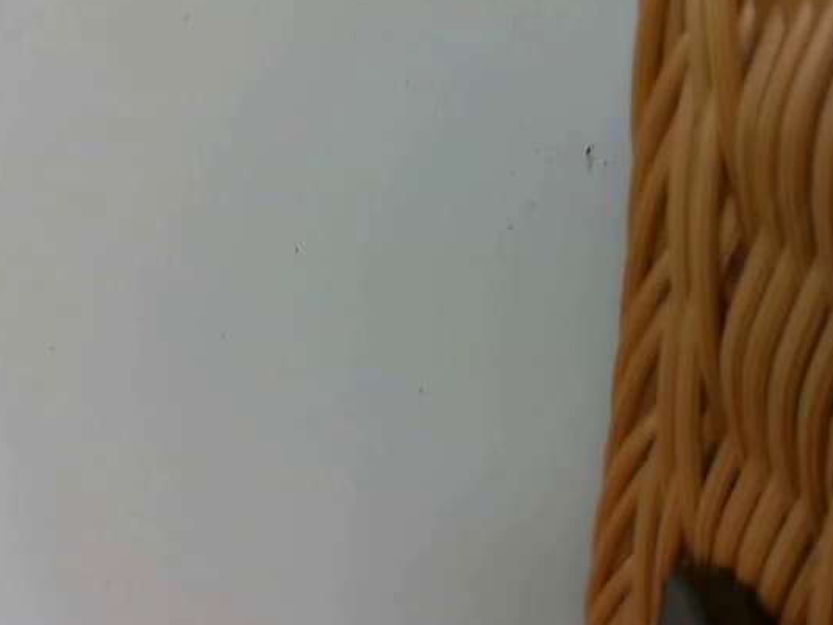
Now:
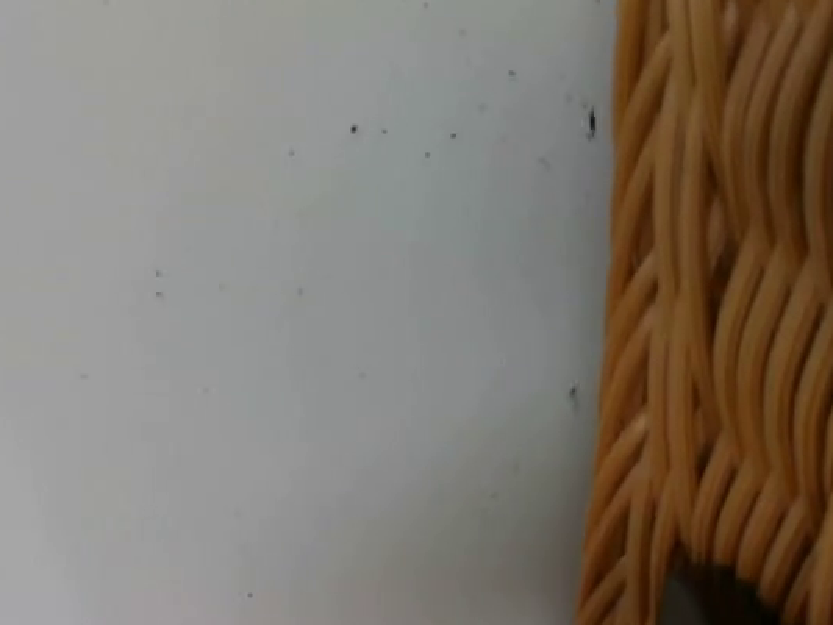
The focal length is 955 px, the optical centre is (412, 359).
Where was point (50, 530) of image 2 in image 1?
[145, 151]
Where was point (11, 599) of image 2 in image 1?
[111, 200]
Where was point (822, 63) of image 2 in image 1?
moved
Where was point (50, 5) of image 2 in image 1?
out of view
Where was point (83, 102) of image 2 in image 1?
out of view
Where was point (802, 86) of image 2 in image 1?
moved
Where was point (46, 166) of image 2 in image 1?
out of view
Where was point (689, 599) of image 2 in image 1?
on the gripper
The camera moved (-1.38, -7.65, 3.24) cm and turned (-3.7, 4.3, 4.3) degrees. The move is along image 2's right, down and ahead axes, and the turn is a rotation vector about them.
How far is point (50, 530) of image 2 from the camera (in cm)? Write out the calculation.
In image 1: (145, 151)
Lens distortion: small
Corrected for the turn = (145, 151) rotated by (3.7, -4.3, -4.3) degrees = (43, 104)
Disparity in y = 104 - 530 = -426 px
Pixels from centre = 104 - 359 = -255 px
Depth = (focal length * move down - pixels from centre * move ahead) / disparity = (955 * (-7.65) - (-255) * 3.24) / (-426) = (-7305.75 - (-826.2)) / (-426) = -6479.55 / (-426) = 15.2 cm
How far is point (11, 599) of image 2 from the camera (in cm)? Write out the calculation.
In image 1: (111, 200)
Lens distortion: small
Corrected for the turn = (111, 200) rotated by (3.7, -4.3, -4.3) degrees = (12, 157)
Disparity in y = 157 - 599 = -442 px
Pixels from centre = 157 - 359 = -202 px
Depth = (focal length * move down - pixels from centre * move ahead) / disparity = (955 * (-7.65) - (-202) * 3.24) / (-442) = (-7305.75 - (-654.48)) / (-442) = -6651.27 / (-442) = 15.0 cm
